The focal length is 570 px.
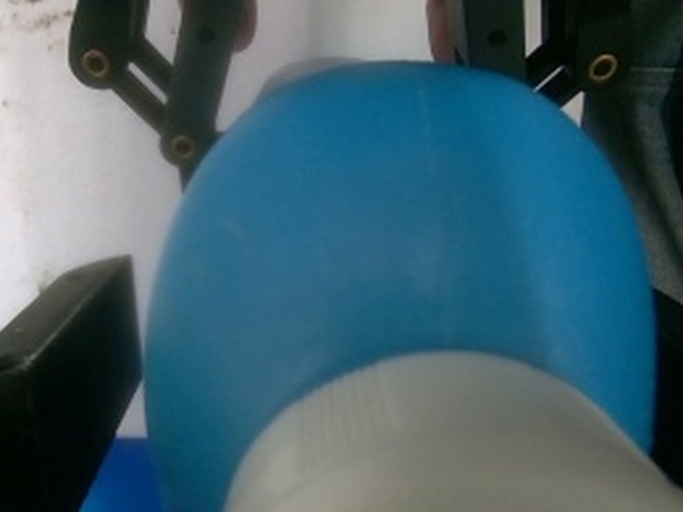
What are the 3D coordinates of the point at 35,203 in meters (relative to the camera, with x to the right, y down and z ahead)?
(-0.146, -0.025, 0.259)

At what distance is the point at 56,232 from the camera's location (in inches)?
10.41

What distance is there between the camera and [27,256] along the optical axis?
10.49 inches

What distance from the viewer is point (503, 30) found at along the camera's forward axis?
0.11 meters

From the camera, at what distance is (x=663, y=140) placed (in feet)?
1.23

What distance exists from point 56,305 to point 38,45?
20.8 cm

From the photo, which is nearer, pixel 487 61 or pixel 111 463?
pixel 487 61

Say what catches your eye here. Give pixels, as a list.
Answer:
- pale cap (466, 481)

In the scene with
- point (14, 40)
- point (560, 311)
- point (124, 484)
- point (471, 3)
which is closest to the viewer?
point (560, 311)

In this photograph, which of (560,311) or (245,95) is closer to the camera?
(560,311)

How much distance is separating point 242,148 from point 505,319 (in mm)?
46

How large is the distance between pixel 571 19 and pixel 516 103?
0.03 meters

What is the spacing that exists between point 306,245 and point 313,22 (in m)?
0.20

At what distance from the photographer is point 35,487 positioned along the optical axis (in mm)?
71

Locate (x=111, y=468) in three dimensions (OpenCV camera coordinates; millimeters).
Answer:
(-116, 107, 273)

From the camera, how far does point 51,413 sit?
72mm

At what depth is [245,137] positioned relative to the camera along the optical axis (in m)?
0.09

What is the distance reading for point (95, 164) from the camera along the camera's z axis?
0.26m
